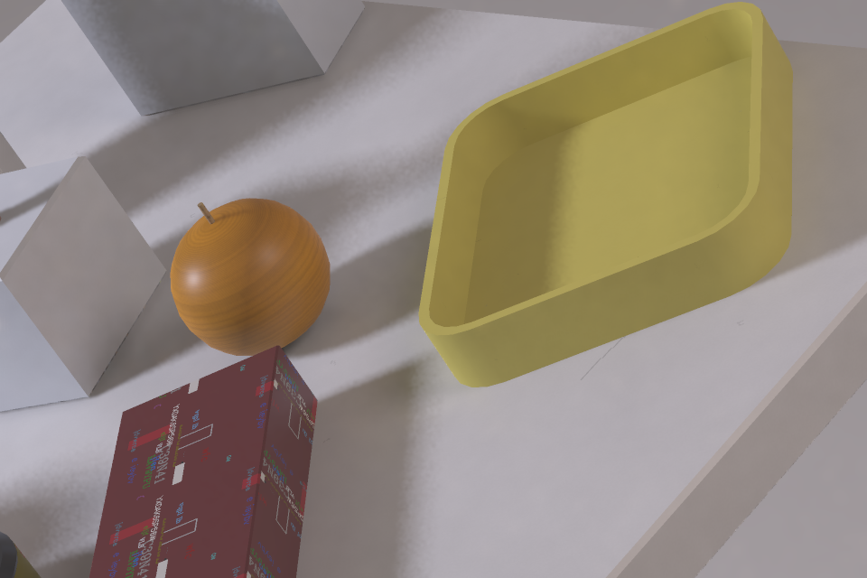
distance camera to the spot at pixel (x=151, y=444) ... 132 cm.
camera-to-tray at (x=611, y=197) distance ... 135 cm.
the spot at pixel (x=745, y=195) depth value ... 125 cm.
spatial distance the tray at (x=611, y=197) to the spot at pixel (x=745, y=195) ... 11 cm.
